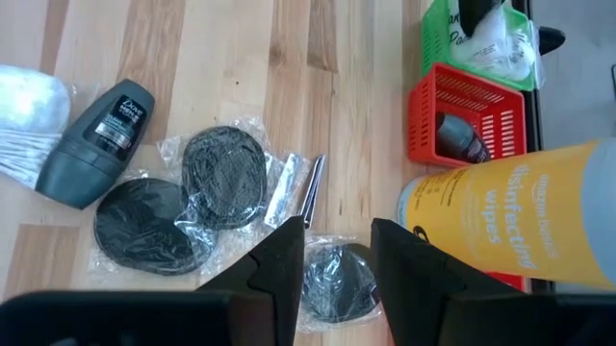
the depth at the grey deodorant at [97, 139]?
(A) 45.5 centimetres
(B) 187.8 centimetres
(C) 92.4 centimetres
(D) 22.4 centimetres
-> D
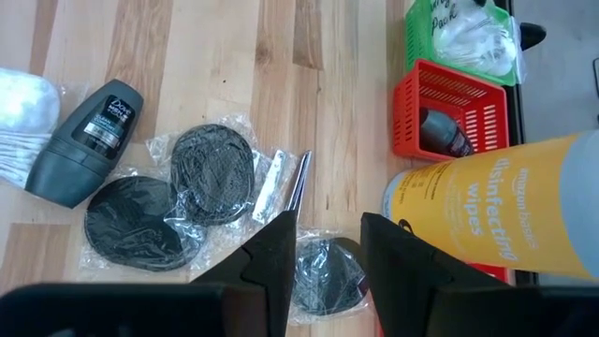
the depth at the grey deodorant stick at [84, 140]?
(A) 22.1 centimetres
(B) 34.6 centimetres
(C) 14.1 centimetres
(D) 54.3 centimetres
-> A
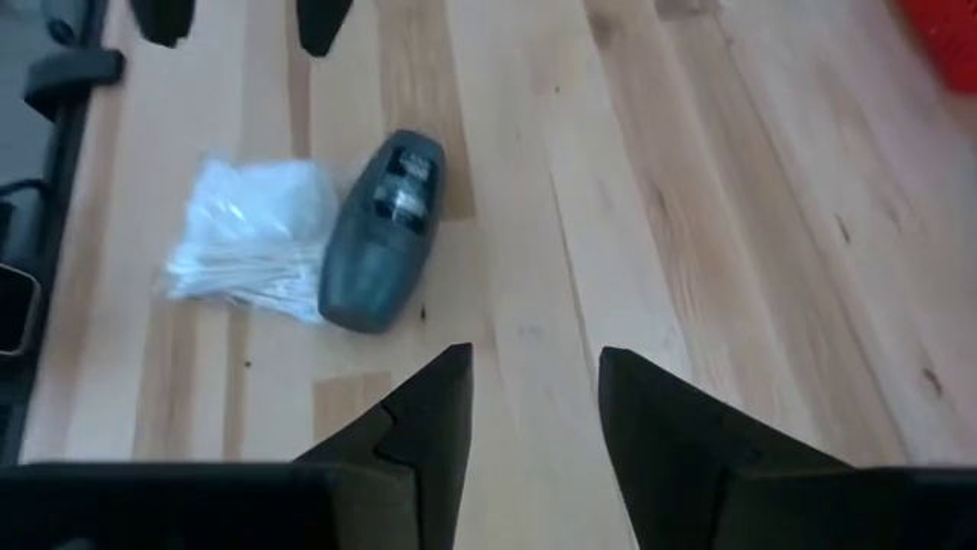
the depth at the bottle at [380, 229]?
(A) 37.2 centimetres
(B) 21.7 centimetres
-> B
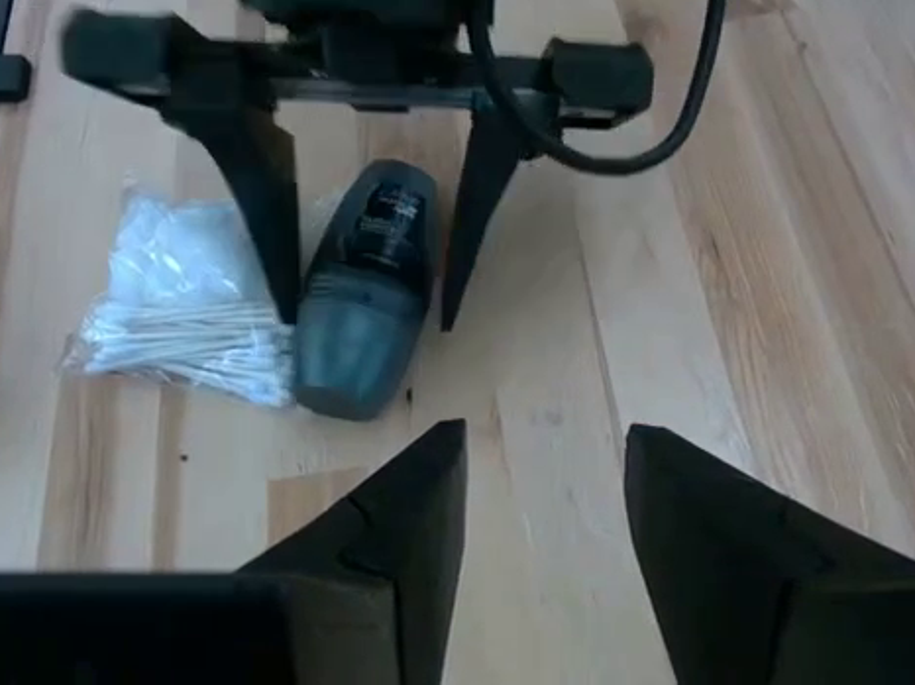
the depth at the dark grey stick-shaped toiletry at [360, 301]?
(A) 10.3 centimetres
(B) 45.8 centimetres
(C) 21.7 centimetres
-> C
